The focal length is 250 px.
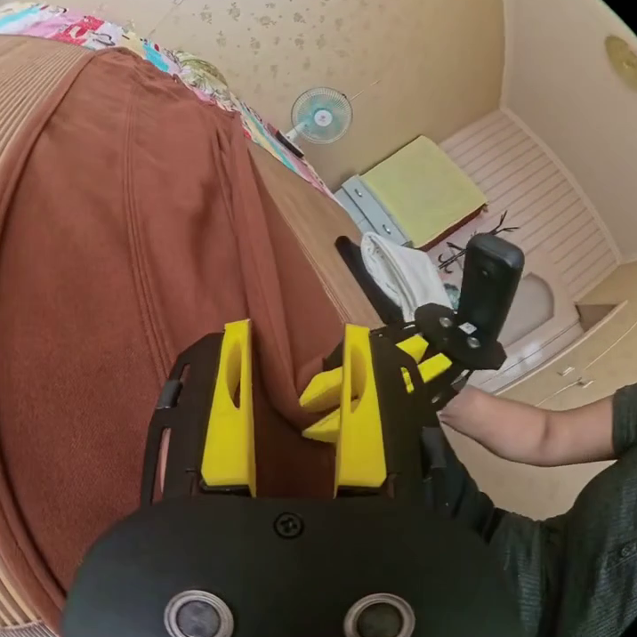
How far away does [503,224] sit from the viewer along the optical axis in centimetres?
248.7

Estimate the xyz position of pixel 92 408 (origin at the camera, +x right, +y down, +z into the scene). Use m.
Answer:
(-0.132, 0.052, 0.103)

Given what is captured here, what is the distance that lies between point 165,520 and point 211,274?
0.246 metres

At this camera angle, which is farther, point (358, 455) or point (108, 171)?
point (108, 171)

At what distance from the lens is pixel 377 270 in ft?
2.732

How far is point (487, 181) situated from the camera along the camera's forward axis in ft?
8.168

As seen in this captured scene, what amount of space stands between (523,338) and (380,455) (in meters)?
3.623

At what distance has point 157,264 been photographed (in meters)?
0.199

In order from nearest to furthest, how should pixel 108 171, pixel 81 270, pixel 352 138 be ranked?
pixel 81 270, pixel 108 171, pixel 352 138

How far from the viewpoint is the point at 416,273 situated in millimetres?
839

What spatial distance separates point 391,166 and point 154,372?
3370mm

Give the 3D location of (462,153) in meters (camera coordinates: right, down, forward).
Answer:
(1.901, -2.151, 2.575)

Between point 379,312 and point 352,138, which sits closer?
point 379,312

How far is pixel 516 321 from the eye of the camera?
2.623 metres

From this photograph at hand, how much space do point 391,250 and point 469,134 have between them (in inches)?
130.64

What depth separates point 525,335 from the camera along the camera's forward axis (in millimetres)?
2576

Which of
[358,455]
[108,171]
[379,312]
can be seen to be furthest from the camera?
[379,312]

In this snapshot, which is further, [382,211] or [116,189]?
[382,211]

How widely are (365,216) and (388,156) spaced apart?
36.04 inches

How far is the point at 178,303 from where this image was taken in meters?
0.201

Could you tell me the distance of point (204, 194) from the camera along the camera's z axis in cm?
31.0

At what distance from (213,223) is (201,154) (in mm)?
189

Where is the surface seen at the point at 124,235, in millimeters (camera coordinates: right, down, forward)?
(-174, -78, 179)
